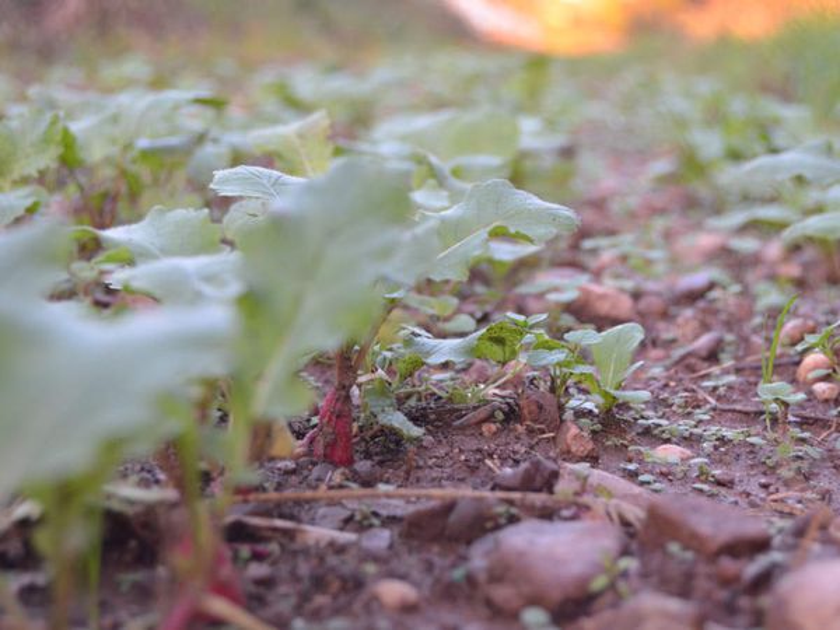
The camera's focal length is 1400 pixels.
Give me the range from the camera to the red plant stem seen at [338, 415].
Around 20.8 in.

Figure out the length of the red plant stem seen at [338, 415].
My estimate is 1.7 in.

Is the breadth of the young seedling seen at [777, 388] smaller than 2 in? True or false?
True.

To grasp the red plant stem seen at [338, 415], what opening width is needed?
roughly 0.5 in

